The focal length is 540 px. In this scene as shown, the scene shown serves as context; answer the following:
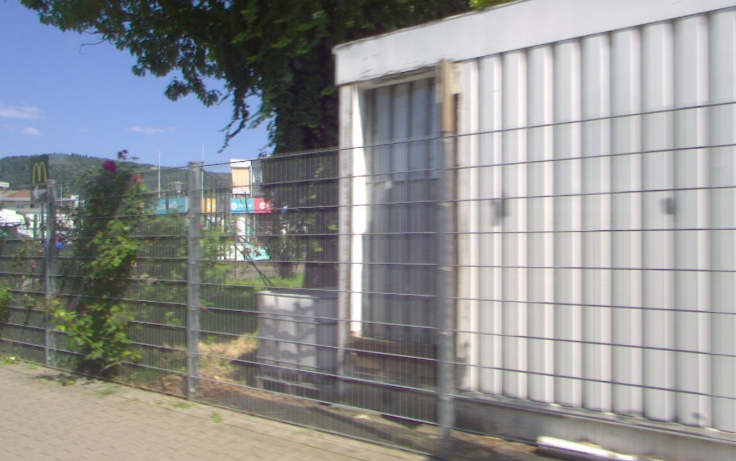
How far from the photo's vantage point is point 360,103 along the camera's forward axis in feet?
15.0

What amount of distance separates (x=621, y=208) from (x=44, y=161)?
14.8 meters

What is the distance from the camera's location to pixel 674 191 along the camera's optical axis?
317 cm

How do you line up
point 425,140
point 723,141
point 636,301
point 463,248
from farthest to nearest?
point 425,140, point 463,248, point 636,301, point 723,141

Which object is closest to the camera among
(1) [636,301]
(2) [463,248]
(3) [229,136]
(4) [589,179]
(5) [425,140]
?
(1) [636,301]

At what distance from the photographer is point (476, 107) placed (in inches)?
156

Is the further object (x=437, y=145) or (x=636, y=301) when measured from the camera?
(x=437, y=145)

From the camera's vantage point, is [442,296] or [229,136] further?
[229,136]

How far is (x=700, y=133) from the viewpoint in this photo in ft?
9.87

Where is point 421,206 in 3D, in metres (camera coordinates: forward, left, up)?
(4.19, -0.42, 0.18)

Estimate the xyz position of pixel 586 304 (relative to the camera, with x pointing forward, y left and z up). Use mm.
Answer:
(3485, -1451, -469)

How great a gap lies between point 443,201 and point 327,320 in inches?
65.5

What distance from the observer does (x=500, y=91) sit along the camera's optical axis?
151 inches

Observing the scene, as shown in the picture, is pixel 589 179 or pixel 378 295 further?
pixel 378 295

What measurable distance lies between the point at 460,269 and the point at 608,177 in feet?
3.94

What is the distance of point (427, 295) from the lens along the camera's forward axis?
407cm

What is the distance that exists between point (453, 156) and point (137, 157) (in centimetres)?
350

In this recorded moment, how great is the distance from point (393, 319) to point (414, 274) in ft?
1.67

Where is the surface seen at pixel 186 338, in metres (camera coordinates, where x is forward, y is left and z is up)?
(7.55, 2.52, -1.44)

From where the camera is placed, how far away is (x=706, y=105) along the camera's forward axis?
3112mm

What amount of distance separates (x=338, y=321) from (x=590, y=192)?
2419mm

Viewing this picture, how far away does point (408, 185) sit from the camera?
170 inches

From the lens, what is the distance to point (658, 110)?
325 cm
